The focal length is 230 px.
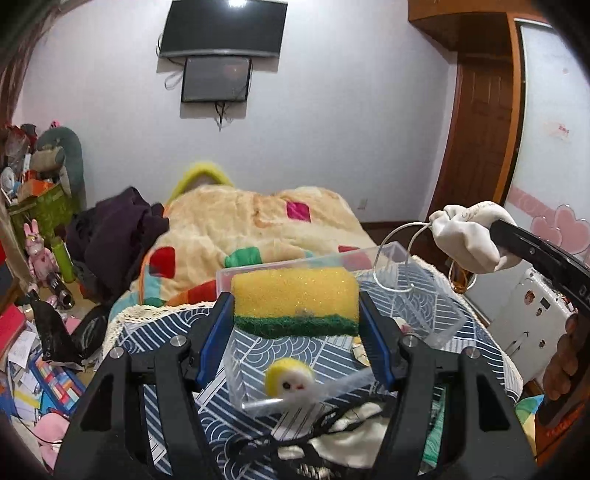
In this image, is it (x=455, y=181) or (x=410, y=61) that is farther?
(x=455, y=181)

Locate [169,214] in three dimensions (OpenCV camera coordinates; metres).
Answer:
(-0.413, -0.081, 0.658)

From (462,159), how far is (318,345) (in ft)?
7.313

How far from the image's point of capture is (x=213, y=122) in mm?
1192

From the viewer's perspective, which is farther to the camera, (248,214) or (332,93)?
(332,93)

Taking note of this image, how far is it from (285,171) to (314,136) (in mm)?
323

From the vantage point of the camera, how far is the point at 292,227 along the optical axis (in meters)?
0.673

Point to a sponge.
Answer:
(295, 295)

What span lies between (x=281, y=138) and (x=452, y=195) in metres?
1.673

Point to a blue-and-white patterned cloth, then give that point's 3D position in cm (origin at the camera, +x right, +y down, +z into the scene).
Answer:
(162,328), at (-17.9, 12.1, 25.0)

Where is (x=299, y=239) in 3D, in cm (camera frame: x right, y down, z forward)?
(1.2, 0.0, 63.3)

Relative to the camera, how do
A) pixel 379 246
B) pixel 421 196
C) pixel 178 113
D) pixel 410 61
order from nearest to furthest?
pixel 379 246, pixel 178 113, pixel 410 61, pixel 421 196

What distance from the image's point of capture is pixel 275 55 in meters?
1.023

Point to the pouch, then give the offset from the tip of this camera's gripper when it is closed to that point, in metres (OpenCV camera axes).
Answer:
(468, 236), offset (0.119, -0.036, -0.009)

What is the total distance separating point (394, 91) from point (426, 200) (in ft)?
3.977

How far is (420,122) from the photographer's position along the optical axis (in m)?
1.637

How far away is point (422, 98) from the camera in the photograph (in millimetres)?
1511

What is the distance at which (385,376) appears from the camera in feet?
0.210

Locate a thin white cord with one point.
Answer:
[398,236]

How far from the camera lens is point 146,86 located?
35.72 inches

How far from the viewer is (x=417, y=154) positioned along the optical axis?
181.0cm
